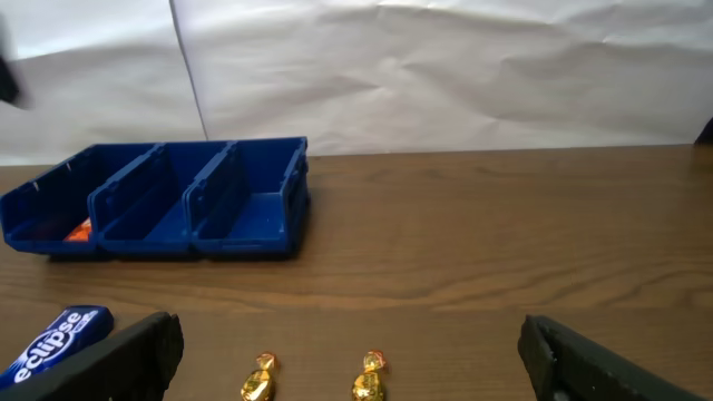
* **the gold candies located at (x=368, y=378) height off gripper centerline, wrist view (centimeters; use signs: + is up):** -15.3
* **axial distance tip to the tray located at (x=251, y=212) (centimeters):** 33.5
* **the tray located at (x=251, y=212) sideways correction (centimeters; use signs: + is right):** -14.0
